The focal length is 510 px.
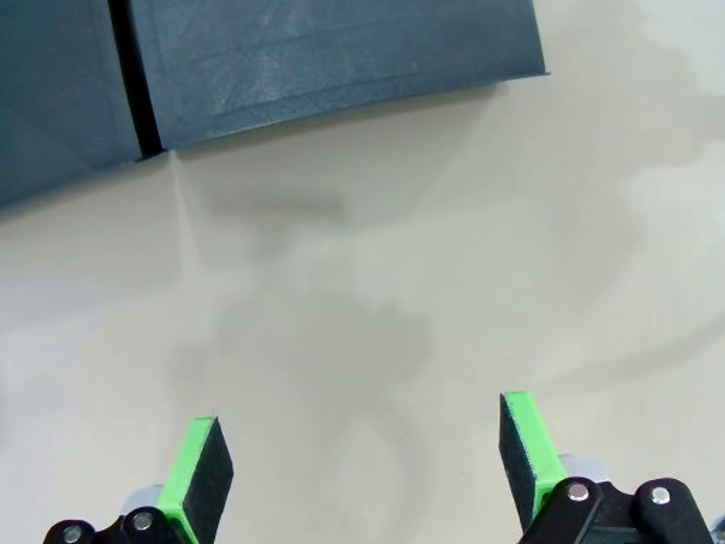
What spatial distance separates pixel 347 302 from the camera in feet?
1.04

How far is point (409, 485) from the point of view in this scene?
327 mm

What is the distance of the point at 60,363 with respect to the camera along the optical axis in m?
0.29

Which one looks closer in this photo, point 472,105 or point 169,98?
point 169,98

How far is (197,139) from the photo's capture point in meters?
0.24

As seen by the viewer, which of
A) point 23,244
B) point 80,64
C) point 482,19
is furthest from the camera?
point 23,244

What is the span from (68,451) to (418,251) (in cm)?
27.2

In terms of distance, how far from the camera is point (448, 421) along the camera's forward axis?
12.95 inches

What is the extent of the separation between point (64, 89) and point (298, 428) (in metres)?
0.24

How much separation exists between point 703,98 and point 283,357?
1.295ft

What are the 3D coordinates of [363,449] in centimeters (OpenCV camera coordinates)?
(0.1, 11.6, 32.2)

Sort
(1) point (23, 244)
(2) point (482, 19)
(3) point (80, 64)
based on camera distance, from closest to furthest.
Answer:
(3) point (80, 64)
(2) point (482, 19)
(1) point (23, 244)

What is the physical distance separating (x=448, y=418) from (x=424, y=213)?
13.6cm

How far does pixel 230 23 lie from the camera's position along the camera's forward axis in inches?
9.08

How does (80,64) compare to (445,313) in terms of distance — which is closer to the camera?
(80,64)

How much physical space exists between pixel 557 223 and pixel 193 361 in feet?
0.84

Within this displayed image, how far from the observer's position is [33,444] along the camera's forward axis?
0.956 feet

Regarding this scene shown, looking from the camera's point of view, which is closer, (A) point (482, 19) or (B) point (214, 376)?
(A) point (482, 19)

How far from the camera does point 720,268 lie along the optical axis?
1.172ft

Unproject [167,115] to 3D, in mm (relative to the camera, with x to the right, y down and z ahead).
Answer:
(-97, -78, 236)

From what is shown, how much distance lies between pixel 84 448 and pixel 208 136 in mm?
223

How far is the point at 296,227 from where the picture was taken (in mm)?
312

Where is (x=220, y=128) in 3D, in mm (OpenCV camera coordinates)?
(-70, -71, 242)
